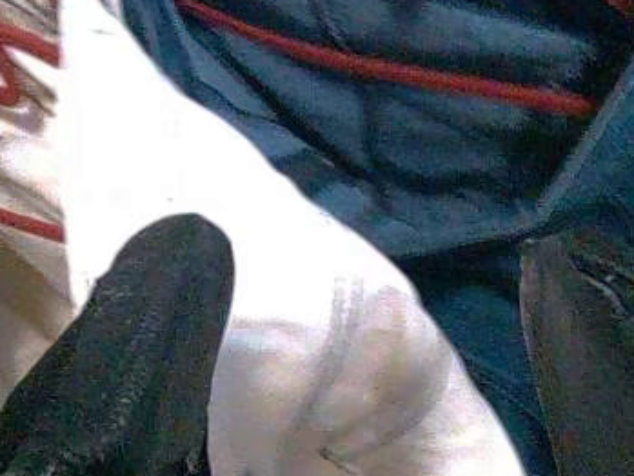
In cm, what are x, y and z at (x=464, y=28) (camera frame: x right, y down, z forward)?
(5.8, -8.3, 28.8)

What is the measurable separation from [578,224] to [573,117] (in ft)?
0.133

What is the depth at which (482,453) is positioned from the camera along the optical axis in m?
0.209

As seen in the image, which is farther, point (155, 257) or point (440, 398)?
point (440, 398)

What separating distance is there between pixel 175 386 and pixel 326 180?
26.3 cm

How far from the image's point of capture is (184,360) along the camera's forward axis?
0.079 meters

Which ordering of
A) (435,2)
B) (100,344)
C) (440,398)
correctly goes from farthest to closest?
(435,2), (440,398), (100,344)

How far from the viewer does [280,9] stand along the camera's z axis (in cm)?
33.3

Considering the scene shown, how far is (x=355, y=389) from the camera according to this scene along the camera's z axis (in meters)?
0.204

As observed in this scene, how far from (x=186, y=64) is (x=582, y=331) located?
30.1 cm

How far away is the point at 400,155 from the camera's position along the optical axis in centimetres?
32.1

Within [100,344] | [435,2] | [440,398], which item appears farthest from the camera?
[435,2]

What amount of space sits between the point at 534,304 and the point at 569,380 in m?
0.014

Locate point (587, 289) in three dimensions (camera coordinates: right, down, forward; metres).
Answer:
(0.030, 0.006, 0.083)

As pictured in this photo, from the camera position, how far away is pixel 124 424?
6.4cm

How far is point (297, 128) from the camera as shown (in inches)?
13.67

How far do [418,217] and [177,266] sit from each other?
24.0 centimetres

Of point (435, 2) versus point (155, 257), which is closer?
point (155, 257)

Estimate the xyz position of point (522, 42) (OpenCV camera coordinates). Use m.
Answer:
(0.078, -0.074, 0.278)

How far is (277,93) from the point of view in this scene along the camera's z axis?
346 millimetres

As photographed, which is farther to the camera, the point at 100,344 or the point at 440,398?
the point at 440,398

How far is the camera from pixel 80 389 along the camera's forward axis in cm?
6.7
